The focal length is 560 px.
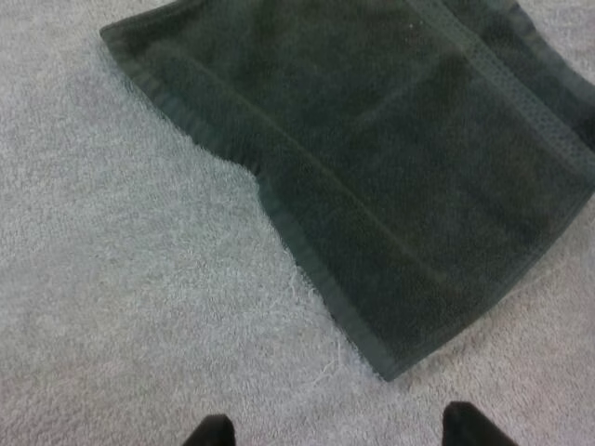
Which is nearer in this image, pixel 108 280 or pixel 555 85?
pixel 108 280

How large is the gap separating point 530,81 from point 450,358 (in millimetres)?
185

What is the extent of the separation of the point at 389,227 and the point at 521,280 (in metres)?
0.082

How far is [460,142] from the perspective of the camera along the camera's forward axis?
333 millimetres

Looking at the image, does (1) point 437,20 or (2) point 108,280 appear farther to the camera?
(1) point 437,20

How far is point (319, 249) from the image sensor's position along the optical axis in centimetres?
29.3

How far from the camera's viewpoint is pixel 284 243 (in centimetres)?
29.0

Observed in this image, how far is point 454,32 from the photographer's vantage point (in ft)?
1.181

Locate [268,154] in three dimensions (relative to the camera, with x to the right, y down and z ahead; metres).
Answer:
(-0.022, -0.042, 0.301)

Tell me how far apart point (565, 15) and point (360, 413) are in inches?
11.76

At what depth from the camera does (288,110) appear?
1.058 feet

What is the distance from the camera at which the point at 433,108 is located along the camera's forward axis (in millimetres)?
337

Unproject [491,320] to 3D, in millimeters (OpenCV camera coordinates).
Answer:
(98, 47, 305)

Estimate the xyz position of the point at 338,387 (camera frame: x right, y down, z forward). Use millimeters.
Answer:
(14, 75, 276)

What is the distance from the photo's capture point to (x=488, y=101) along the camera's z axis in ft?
1.136

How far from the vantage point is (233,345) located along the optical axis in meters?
0.275

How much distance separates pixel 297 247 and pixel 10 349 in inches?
5.44

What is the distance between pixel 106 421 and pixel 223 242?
0.096 metres

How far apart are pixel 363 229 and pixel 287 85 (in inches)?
3.86

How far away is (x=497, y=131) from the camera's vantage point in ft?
1.115
